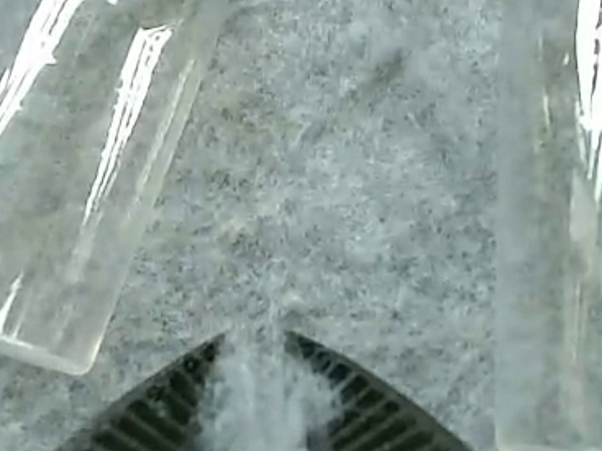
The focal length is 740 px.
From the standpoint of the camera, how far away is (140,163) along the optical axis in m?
0.163

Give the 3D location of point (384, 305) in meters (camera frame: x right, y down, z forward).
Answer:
(0.017, 0.017, 0.152)

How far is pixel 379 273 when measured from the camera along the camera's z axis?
0.506 feet

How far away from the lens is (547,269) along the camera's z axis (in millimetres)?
153

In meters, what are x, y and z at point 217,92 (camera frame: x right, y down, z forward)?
(-0.019, -0.030, 0.167)

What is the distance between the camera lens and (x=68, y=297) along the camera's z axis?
15.5 cm

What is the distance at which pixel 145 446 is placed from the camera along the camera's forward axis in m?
0.102

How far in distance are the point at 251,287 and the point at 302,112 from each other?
41 millimetres

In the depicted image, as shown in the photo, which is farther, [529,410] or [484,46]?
[484,46]

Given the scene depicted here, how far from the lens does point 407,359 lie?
0.149 meters

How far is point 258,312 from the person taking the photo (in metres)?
0.153

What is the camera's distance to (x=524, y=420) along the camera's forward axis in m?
0.145

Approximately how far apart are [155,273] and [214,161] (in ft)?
0.091

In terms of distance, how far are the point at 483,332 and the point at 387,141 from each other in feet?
0.148

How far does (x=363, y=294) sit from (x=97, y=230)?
5.9 centimetres
